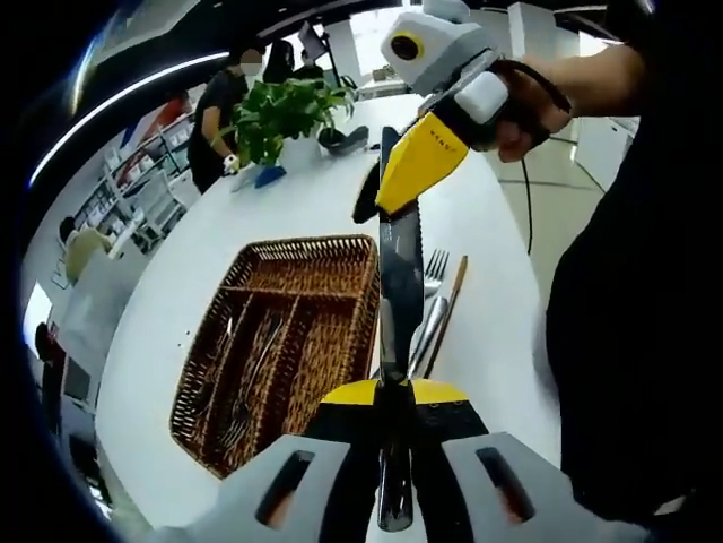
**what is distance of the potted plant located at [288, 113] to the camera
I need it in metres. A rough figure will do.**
0.46

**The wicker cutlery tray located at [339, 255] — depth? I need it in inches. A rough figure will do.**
14

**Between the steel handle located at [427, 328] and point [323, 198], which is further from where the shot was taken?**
point [323, 198]

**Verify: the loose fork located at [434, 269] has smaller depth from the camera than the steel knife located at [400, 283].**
nope

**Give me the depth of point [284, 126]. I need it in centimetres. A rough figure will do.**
49

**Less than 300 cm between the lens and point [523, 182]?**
yep

